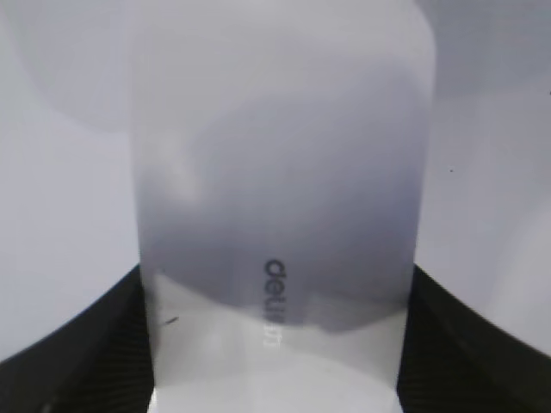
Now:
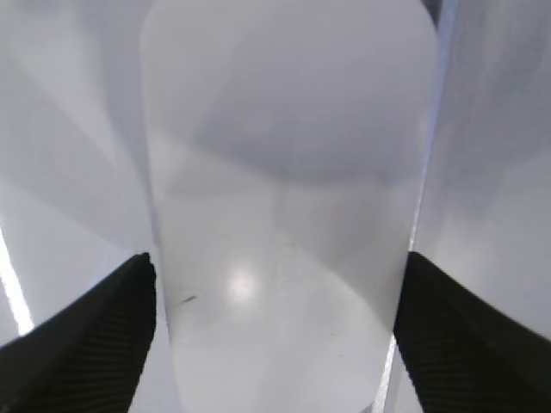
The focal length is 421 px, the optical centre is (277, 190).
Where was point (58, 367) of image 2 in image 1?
on the gripper
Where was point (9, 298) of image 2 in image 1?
[93, 192]
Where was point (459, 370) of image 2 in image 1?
on the gripper
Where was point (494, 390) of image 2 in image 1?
on the gripper
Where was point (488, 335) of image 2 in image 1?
on the gripper
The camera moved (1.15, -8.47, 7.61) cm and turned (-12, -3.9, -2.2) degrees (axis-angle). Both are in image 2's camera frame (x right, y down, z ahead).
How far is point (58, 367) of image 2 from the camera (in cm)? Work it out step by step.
In image 1: it moves with the camera, so can't triangulate
Depth ≈ 6.9 cm
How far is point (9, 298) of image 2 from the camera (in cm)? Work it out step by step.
In image 1: (93, 192)
Lens distortion: small
Without the rotation = (93, 192) rotated by (12, 3.9, 2.2) degrees = (124, 97)
Shift in y = 97 - 298 = -201 px
Pixels from centre = 97 - 190 = -93 px
Depth = (focal length * move down - pixels from centre * move ahead) / shift = (421 * (-8.47) - (-93) * 7.61) / (-201) = (-3565.87 - (-707.73)) / (-201) = -2858.14 / (-201) = 14.2 cm
